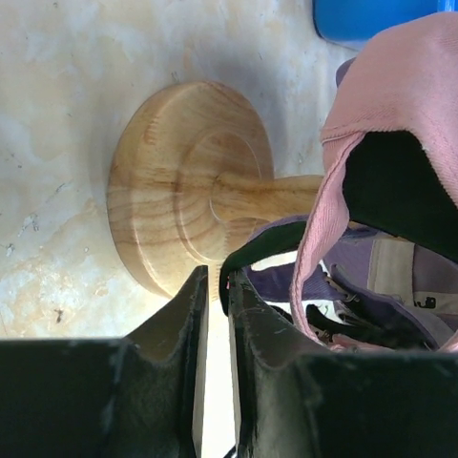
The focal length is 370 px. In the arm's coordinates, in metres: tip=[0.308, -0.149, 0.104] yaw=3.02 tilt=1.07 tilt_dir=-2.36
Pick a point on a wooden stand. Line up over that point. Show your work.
Wooden stand: pixel (194, 186)
Spot straight below the gripper: (94, 250)
Error right in the image ≈ 0.056 m
Error up in the image ≈ 0.036 m
Image right, in the arm's axes = (cos(yaw), sin(yaw)) = (cos(3.02), sin(3.02)) = (-0.993, 0.121)
Image up, in the arm's axes = (-sin(yaw), cos(yaw)) = (-0.121, -0.993)
Move = error right · image right + error up · image up = 0.056 · (-0.993, 0.121) + 0.036 · (-0.121, -0.993) = (-0.060, -0.029) m
Target = tip + move = (0.308, -0.149) + (-0.060, -0.029) = (0.248, -0.178) m
Length of the move = √((-0.060)² + (-0.029)²) = 0.067 m
Already lined up (within 0.02 m)? 0.067 ≥ 0.02, so no
